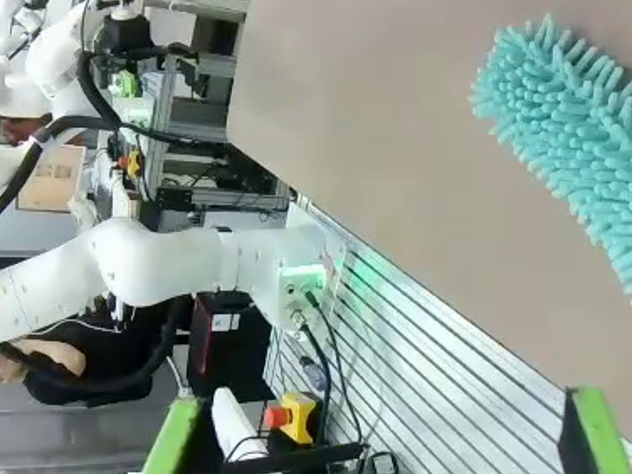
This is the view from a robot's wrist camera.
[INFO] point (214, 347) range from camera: 2390 mm
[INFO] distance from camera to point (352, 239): 1018 mm
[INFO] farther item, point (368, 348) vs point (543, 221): point (368, 348)
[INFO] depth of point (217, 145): 2547 mm
